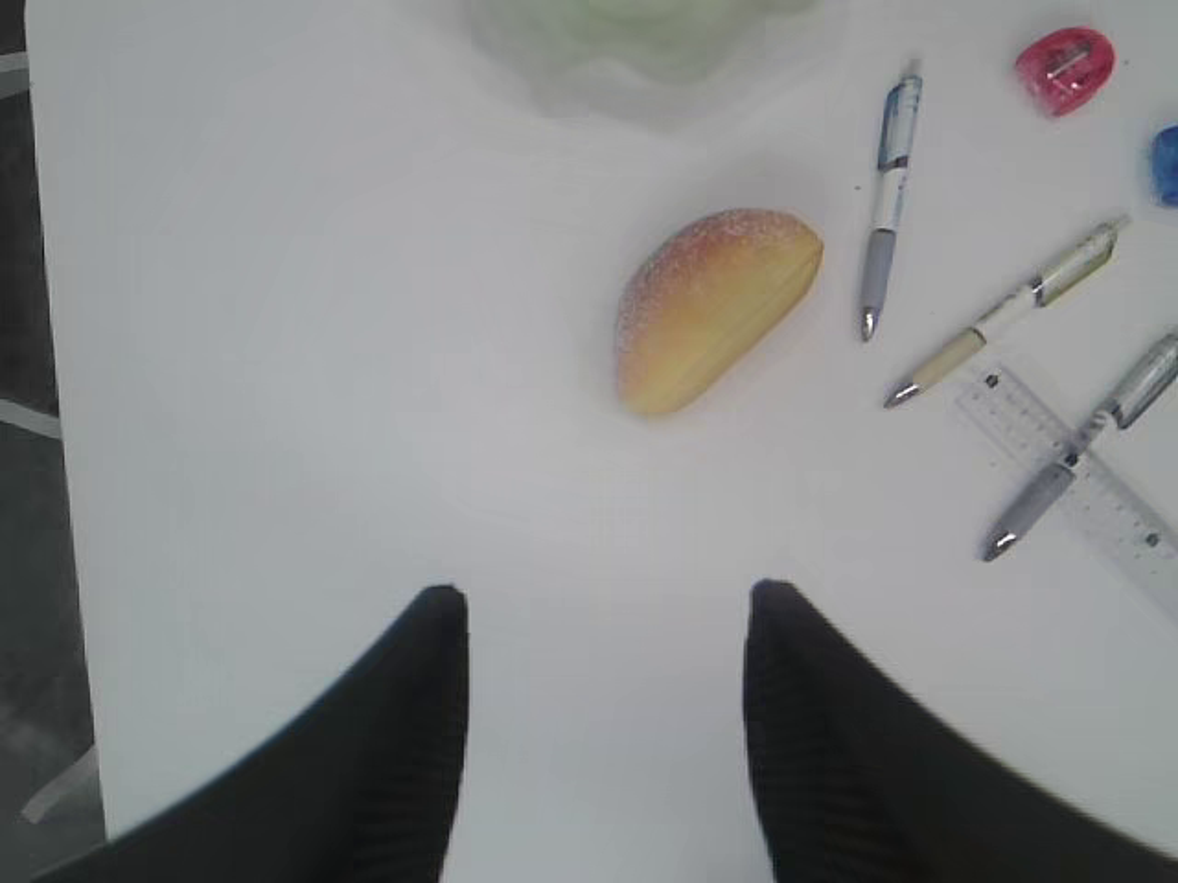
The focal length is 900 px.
(1) From the image, estimate how long the bread seen at x=739, y=267 really is. A rough figure will do.
Solution: 11 cm
(2) Let me know whether the bread seen at x=739, y=267 exceeds 3 cm in width. Write 1 for yes and 0 for no.
Solution: 1
(3) Camera distance of the bread seen at x=739, y=267? A rough figure will do.
Solution: 39 cm
(4) Estimate how far the bread seen at x=739, y=267 lies from the pen seen at x=1090, y=256 in the physical scene. A rough figure will do.
Solution: 18 cm
